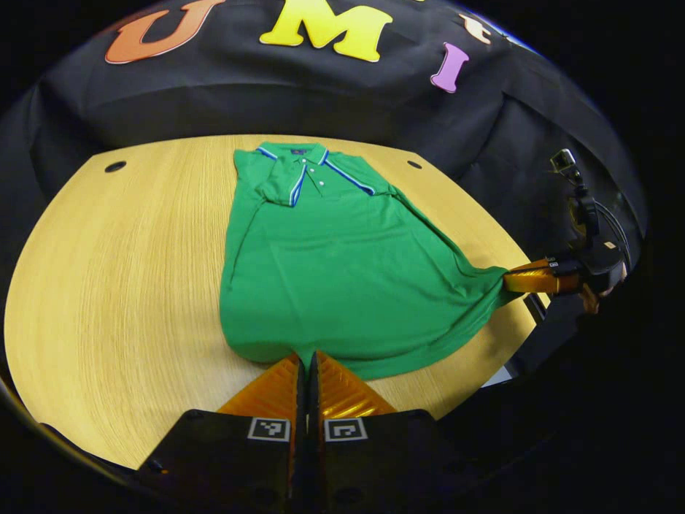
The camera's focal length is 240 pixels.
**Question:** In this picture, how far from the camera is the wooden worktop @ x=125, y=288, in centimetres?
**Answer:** 15.7

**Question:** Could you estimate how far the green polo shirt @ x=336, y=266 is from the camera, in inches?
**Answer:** 10.3

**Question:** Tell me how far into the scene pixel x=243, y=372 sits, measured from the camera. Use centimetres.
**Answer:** 15.5

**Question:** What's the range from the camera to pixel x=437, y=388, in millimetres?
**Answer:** 194

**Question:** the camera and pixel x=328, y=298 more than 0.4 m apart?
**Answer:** No

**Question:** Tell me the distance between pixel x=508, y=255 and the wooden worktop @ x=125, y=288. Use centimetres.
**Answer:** 68.6

